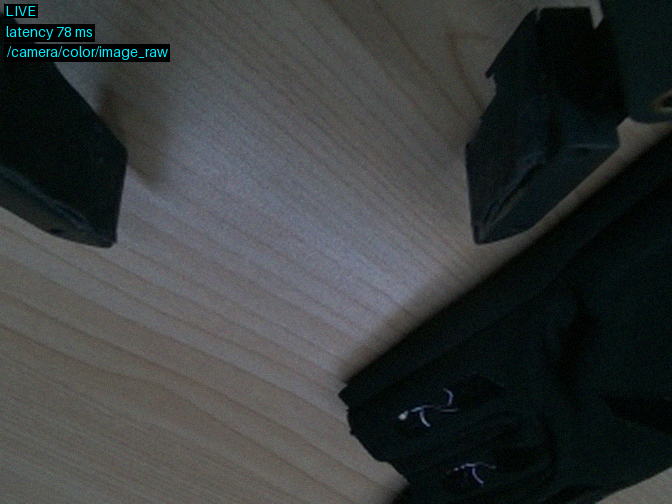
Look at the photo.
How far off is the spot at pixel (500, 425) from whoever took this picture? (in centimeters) About 13.2 centimeters from the camera.
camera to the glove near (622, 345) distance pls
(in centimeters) 11.8 centimeters.
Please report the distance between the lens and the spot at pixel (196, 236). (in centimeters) Roughly 11.6 centimeters.
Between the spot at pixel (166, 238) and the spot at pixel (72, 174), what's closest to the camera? The spot at pixel (72, 174), it seems.
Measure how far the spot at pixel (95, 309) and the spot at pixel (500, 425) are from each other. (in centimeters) Around 12.0 centimeters, point to point.
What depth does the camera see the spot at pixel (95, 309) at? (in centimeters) Close to 12.6 centimeters.
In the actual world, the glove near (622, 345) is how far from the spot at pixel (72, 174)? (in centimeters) About 13.1 centimeters.
